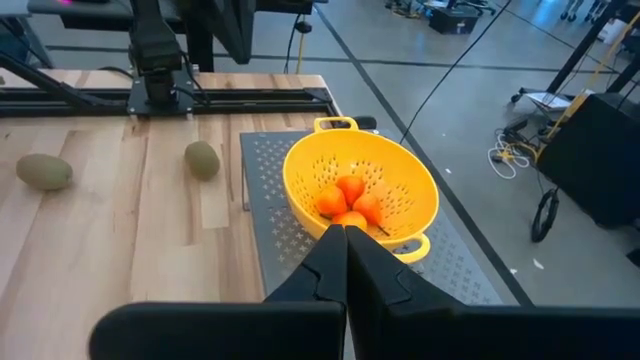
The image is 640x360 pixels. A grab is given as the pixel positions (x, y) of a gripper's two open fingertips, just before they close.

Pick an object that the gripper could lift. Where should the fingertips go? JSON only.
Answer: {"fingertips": [[180, 165], [225, 161]]}

